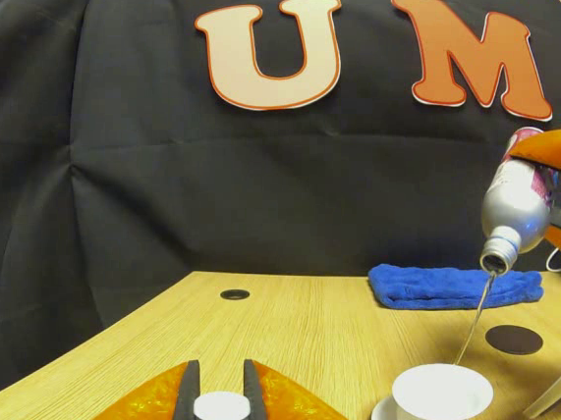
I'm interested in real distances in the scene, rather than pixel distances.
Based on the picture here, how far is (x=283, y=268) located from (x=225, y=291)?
16.0 centimetres

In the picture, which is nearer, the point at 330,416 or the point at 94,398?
the point at 330,416

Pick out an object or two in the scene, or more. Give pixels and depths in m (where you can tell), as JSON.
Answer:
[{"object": "matching white saucer", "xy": [387, 418], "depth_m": 0.206}, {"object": "coaster", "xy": [514, 340]}]

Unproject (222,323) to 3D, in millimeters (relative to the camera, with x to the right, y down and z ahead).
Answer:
(-86, 201, 454)

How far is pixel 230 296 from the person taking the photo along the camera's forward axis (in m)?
0.570

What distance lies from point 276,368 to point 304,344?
77 mm

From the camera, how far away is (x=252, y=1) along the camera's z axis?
581mm

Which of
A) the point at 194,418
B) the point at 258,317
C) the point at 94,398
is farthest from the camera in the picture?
the point at 258,317

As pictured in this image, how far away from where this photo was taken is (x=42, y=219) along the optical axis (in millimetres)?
526

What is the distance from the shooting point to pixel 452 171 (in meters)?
0.600

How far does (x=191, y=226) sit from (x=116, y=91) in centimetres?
41.2

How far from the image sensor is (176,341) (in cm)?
38.2

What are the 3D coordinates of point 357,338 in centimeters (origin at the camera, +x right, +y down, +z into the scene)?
(11.9, 20.4, 41.1)

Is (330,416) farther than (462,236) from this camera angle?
No

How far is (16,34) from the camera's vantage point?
0.385m

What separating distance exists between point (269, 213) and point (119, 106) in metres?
0.449

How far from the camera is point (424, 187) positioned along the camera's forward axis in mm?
620

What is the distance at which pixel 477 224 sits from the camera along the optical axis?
1.992 ft
